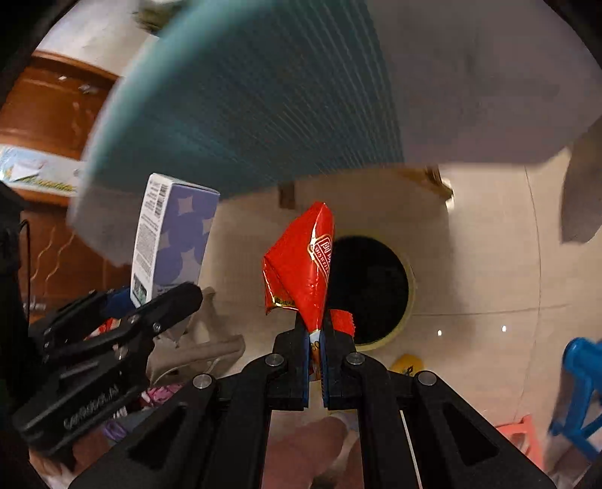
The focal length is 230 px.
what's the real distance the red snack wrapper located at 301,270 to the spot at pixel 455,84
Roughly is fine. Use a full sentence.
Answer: Taking depth into account, the red snack wrapper located at 301,270 and the spot at pixel 455,84 are 11 cm apart.
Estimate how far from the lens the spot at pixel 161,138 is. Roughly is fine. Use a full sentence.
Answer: Looking through the camera, the spot at pixel 161,138 is about 9 cm away.
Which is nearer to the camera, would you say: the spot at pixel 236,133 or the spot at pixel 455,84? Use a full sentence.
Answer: Looking at the spot at pixel 236,133 and the spot at pixel 455,84, the camera sits closer to the spot at pixel 455,84.
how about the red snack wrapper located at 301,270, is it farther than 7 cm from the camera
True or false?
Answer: true
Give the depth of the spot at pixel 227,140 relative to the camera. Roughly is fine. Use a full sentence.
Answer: In camera coordinates, the spot at pixel 227,140 has a depth of 10 cm.
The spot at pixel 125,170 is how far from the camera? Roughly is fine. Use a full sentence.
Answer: The distance between the lens and the spot at pixel 125,170 is 11 cm.
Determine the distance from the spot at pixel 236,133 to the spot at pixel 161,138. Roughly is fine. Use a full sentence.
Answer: Measured point to point, the spot at pixel 236,133 and the spot at pixel 161,138 are 4 cm apart.
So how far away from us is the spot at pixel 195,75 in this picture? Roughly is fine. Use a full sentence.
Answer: The image puts the spot at pixel 195,75 at a depth of 6 cm.
